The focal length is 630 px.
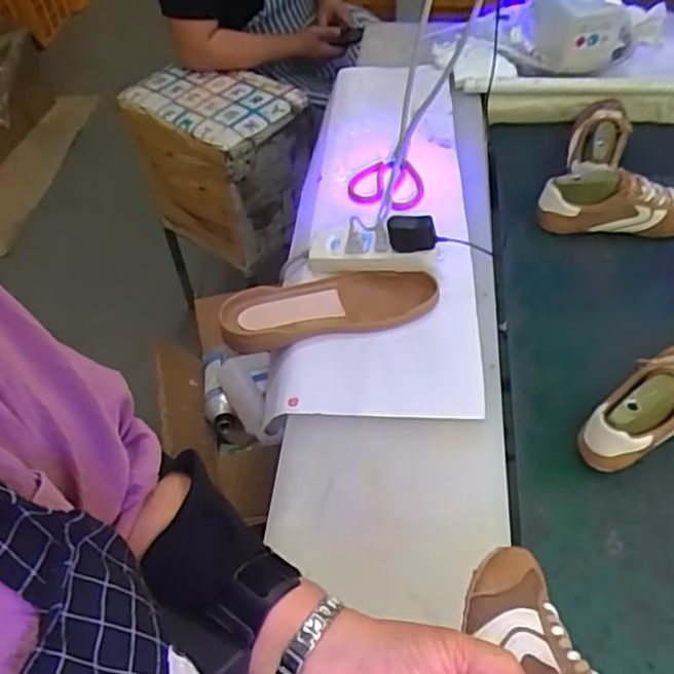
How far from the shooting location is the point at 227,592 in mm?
362

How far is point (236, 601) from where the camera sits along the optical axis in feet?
1.177

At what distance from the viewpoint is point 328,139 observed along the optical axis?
1.094 meters

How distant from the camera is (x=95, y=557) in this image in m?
0.256

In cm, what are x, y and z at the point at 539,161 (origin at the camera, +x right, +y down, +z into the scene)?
(34.7, -30.0, 107.2)

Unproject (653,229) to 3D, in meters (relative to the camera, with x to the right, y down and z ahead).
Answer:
(0.470, -0.159, 0.930)

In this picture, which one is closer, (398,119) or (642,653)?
(642,653)

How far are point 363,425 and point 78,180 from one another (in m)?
1.452

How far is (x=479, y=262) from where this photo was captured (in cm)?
80.0

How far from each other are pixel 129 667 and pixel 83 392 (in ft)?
0.465

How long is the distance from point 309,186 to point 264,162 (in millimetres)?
381

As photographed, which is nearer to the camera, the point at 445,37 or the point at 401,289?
the point at 401,289

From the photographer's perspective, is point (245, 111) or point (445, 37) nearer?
point (445, 37)

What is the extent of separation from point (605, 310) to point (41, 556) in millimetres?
801

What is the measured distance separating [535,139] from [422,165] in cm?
24.2

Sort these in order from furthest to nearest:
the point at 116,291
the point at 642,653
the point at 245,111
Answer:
the point at 116,291, the point at 245,111, the point at 642,653

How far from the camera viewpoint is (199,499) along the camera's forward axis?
39.0 cm

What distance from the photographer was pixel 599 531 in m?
0.660

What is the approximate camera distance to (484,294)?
813mm

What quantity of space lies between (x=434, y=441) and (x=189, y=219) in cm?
107.2

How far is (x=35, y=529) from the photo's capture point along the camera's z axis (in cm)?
23.5

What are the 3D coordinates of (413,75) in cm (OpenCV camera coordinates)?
(14.4, -49.3, 118.2)

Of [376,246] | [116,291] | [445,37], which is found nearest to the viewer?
[376,246]
